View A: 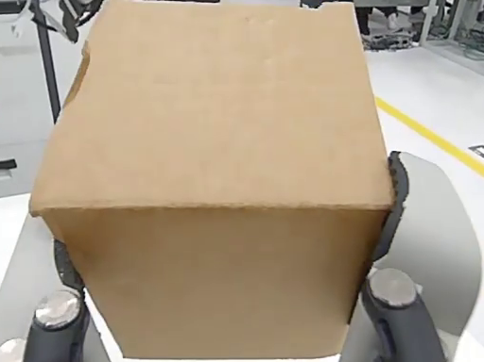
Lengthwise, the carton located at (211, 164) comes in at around 11 centimeters.
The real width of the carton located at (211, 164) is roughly 8 centimeters.
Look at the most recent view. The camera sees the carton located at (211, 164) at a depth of 10 centimeters.
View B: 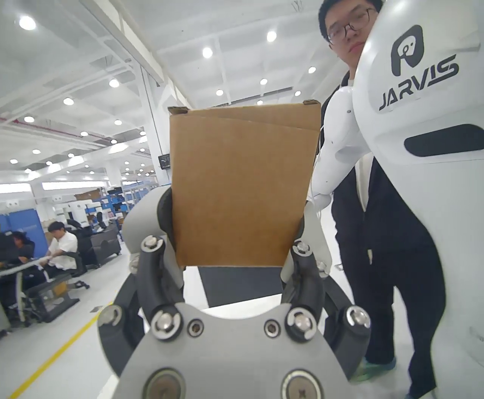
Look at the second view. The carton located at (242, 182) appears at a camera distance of 10 centimeters.
